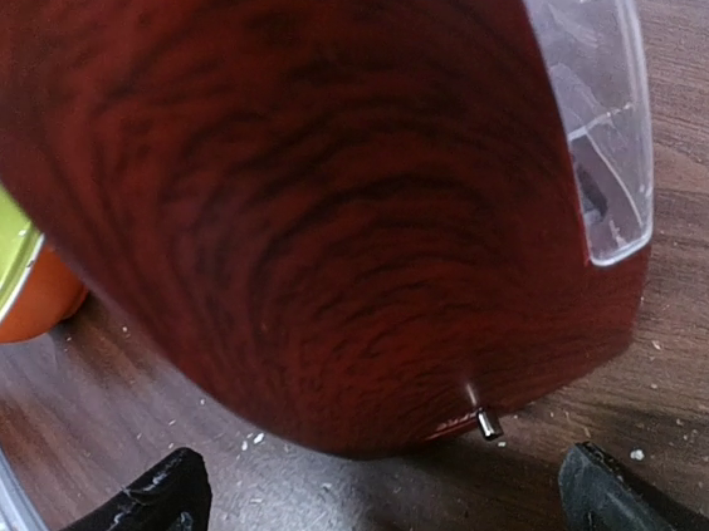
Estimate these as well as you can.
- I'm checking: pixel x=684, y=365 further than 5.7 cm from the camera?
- yes
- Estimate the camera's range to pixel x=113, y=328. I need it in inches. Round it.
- around 8 in
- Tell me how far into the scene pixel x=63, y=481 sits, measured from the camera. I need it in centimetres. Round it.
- around 17 cm
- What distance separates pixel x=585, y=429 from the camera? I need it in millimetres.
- around 110 mm
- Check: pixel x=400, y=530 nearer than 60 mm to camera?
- no
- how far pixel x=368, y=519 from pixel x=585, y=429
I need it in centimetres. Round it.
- around 7 cm
